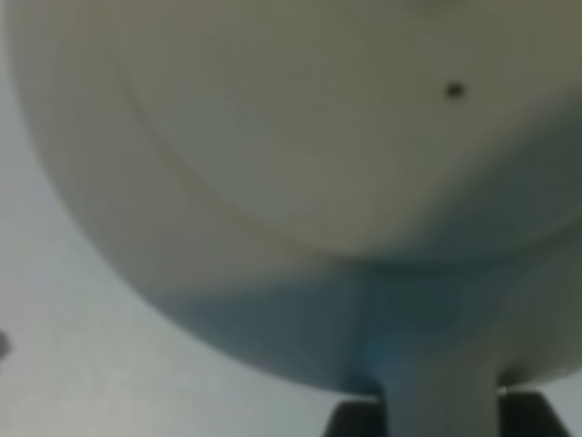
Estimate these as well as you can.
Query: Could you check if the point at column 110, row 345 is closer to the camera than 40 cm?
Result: yep
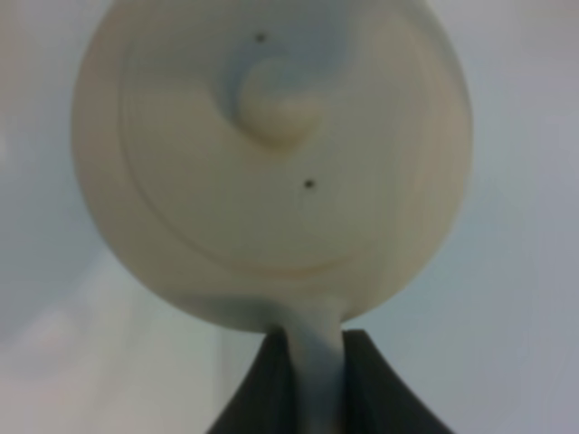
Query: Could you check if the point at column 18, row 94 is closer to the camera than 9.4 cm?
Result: nope
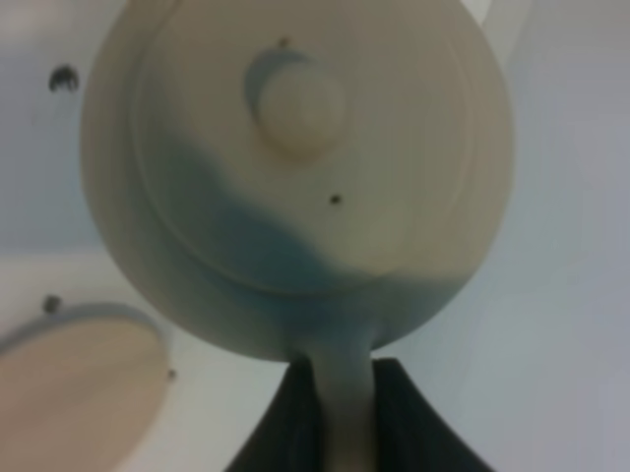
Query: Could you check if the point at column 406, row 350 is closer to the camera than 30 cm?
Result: nope
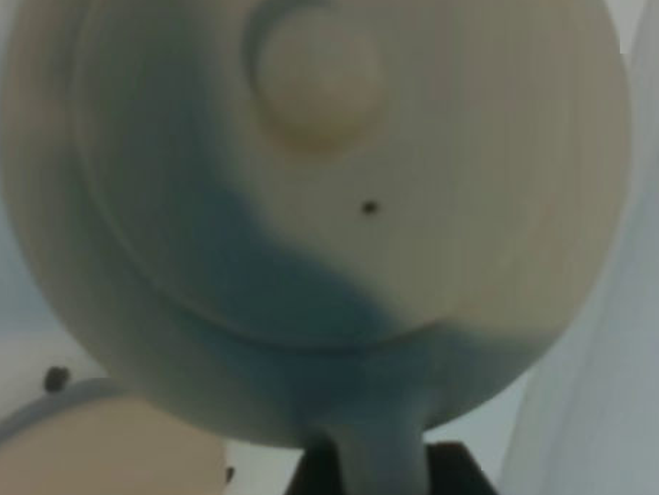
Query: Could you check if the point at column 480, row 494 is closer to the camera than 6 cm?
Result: nope
